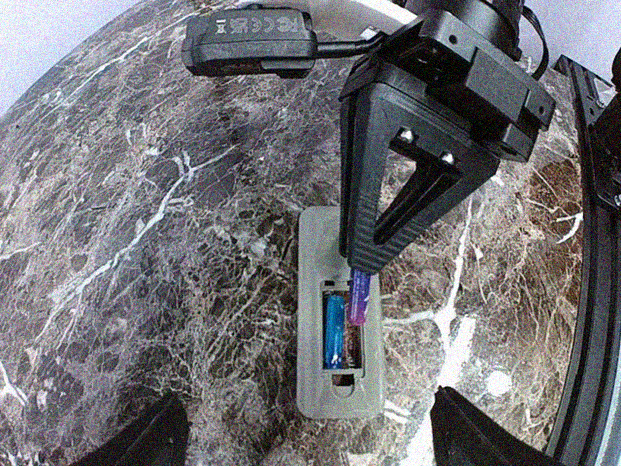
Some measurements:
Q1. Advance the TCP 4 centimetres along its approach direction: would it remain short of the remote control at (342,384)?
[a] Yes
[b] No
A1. a

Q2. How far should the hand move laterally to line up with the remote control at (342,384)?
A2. 1.8 centimetres to the right

